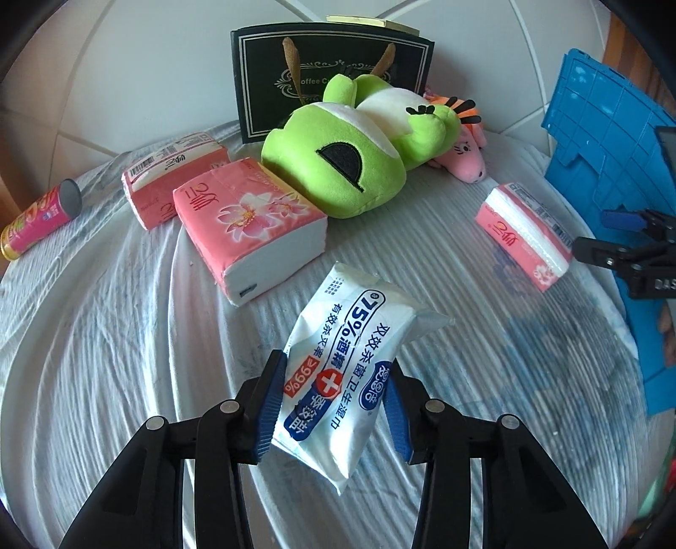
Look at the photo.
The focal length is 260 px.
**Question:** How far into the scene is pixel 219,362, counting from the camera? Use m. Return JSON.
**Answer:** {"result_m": 0.166}

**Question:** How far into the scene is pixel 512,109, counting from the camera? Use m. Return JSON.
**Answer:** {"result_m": 0.433}

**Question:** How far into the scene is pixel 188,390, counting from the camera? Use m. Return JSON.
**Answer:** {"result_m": 0.151}

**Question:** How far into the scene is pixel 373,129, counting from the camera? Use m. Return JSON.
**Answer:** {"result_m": 0.188}

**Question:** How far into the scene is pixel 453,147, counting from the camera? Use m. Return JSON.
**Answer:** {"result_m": 0.277}

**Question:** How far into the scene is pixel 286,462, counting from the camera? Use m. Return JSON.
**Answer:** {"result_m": 0.137}

